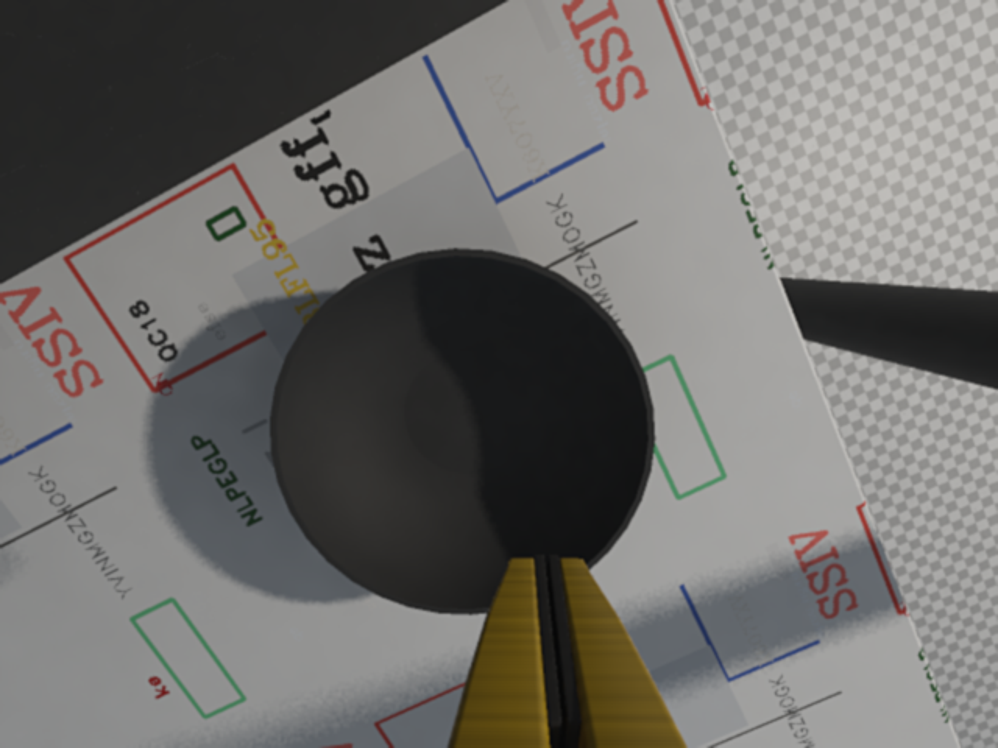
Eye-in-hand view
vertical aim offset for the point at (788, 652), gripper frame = down by 18.9 cm
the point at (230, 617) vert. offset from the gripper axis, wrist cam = down by 16.2 cm
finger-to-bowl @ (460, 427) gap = 16.2 cm
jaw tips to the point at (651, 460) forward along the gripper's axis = 10.5 cm
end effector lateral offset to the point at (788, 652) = right by 16.0 cm
